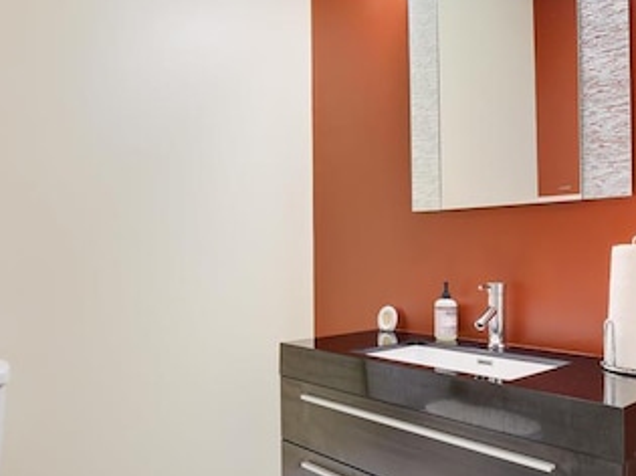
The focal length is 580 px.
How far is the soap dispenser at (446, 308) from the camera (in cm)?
188.4
